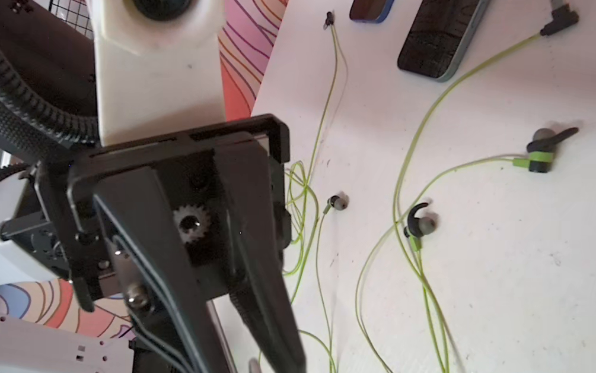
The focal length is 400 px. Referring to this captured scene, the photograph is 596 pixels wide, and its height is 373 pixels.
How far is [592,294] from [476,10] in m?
0.209

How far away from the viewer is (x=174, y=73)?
0.489 feet

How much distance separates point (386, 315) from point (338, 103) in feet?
0.795

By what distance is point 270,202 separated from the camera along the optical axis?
140 millimetres

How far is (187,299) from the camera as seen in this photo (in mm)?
118

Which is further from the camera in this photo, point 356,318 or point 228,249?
point 356,318

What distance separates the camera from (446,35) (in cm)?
34.1

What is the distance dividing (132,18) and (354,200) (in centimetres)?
31.0

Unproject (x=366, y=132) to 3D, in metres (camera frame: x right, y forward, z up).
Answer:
(0.069, 0.418, 0.052)

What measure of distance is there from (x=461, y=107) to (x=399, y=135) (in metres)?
0.064

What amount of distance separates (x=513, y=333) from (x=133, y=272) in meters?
0.221

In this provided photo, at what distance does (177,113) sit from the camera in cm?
16.0

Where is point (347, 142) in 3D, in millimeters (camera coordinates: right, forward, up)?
(53, 443, 45)

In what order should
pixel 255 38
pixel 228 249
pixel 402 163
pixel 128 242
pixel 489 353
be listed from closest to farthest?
pixel 128 242 < pixel 228 249 < pixel 489 353 < pixel 402 163 < pixel 255 38

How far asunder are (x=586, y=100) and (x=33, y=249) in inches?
14.02

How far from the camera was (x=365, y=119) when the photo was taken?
1.390ft

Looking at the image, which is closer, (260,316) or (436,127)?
(260,316)

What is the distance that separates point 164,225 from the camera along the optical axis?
12.8 centimetres

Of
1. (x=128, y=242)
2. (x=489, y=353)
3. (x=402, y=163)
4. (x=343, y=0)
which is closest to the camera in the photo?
(x=128, y=242)

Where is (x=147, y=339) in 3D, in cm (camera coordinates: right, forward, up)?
(-5.4, 13.9, -5.1)

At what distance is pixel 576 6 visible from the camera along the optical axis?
0.262 meters

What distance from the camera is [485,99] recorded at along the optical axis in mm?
302
